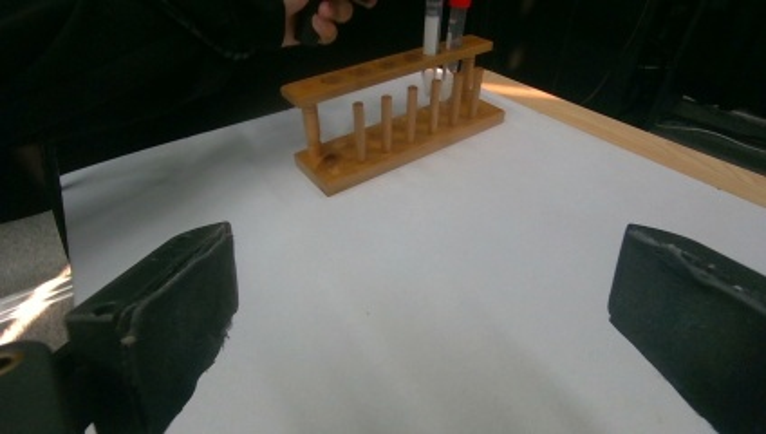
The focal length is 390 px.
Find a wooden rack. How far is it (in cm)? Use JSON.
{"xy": [342, 161], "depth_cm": 38.5}
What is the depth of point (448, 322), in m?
0.257
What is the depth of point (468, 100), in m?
0.447
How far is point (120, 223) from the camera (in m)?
0.347
